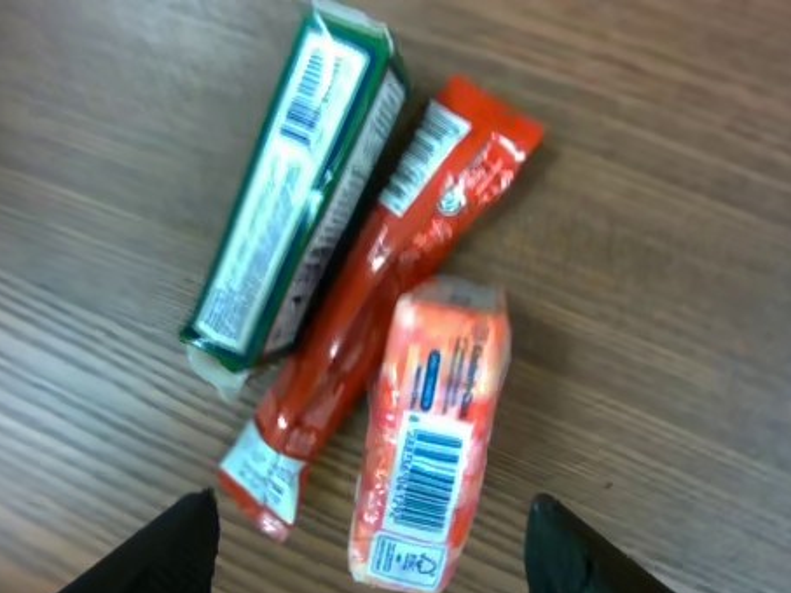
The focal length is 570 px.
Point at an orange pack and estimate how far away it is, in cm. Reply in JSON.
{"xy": [426, 435], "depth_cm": 13.3}
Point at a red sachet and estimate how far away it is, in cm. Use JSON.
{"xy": [376, 299], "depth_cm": 16.9}
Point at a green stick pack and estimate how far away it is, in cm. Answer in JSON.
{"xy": [297, 192], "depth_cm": 14.6}
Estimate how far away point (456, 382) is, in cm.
12.9
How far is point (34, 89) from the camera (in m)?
0.192
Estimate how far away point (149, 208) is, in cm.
19.2
